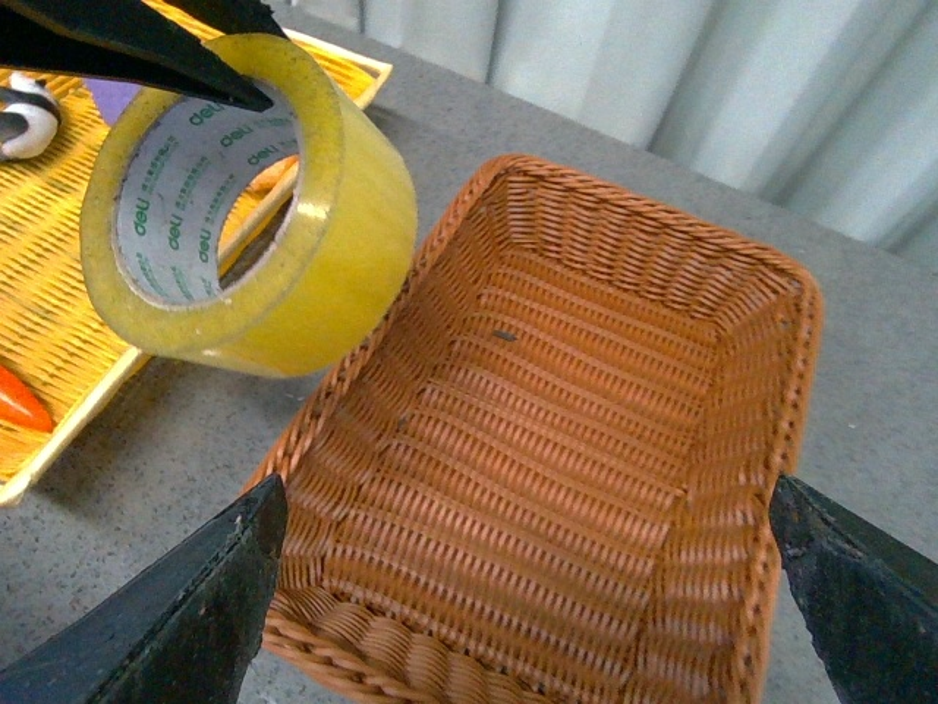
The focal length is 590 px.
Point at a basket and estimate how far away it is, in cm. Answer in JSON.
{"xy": [535, 470], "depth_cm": 34.5}
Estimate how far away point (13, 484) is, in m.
0.260
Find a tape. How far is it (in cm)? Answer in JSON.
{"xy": [178, 160], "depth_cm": 21.7}
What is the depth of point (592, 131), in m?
0.562
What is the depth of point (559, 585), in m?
0.310
